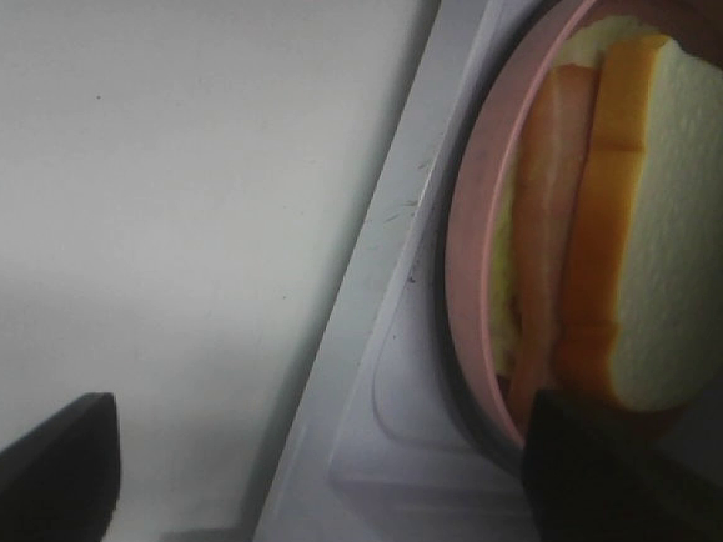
The along-axis distance from the fingertips to the round pink plate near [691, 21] works out to one hundred ninety-nine millimetres.
In the camera picture, the jaws need to travel toward the round pink plate by going up.
The arm's lateral step to align the jaws with the round pink plate is one hundred sixty-nine millimetres to the right.
